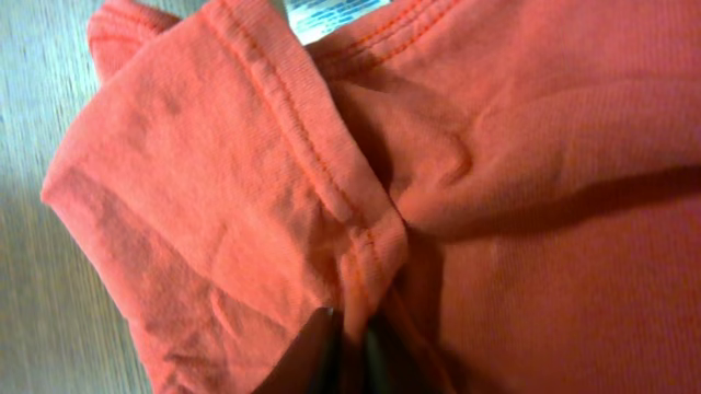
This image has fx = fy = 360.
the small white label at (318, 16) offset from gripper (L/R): Left 0.009 m
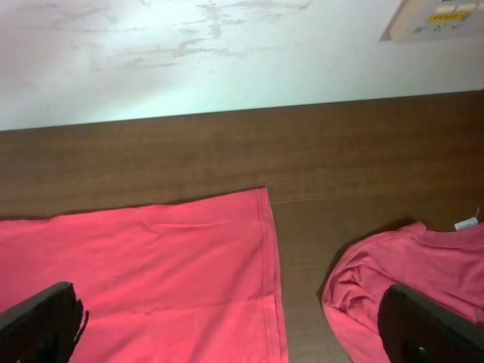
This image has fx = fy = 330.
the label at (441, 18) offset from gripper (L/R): Right 0.214 m
